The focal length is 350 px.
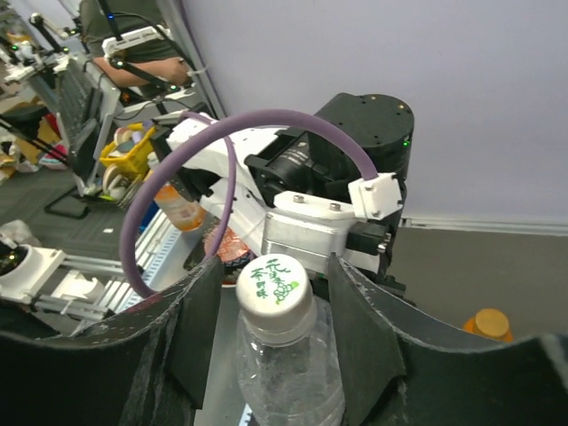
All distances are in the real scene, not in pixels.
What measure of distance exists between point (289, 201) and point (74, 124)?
64.4 cm

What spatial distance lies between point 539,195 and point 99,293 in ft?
3.222

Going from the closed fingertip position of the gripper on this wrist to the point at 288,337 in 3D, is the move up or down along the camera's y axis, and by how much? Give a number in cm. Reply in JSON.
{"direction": "down", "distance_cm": 2.8}

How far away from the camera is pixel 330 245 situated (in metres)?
0.160

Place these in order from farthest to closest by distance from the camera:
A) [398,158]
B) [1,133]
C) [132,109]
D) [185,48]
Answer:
[1,133]
[132,109]
[185,48]
[398,158]

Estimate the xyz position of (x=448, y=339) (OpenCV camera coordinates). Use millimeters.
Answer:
(32, 24, 68)

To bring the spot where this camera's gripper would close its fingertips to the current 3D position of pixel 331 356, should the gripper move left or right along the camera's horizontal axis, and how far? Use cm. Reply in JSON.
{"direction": "right", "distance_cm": 2.6}

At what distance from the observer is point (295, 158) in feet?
1.037

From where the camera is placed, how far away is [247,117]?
14.6 centimetres

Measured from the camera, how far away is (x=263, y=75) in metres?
0.659

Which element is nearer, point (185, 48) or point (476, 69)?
point (476, 69)

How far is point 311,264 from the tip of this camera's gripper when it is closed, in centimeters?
2.3

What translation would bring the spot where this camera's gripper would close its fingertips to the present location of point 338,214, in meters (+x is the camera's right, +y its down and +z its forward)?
(0.031, -0.021, 0.024)

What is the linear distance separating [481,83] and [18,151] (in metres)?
3.738

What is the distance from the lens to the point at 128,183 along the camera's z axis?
252.7 centimetres

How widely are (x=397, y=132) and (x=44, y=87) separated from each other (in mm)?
3435

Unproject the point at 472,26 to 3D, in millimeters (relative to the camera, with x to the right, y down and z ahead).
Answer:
(269, -270, 489)

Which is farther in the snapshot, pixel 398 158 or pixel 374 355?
pixel 398 158

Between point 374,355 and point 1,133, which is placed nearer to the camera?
point 374,355

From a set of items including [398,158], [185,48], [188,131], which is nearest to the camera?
[398,158]

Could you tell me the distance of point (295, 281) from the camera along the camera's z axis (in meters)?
0.134

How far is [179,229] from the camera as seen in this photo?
0.897 m

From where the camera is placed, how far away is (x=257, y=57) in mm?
632

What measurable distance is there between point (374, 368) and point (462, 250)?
66.3 cm

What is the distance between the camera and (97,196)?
2.436 m

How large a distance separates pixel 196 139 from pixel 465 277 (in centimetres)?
61.3

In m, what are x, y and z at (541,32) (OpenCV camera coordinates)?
(0.353, -0.251, 0.471)
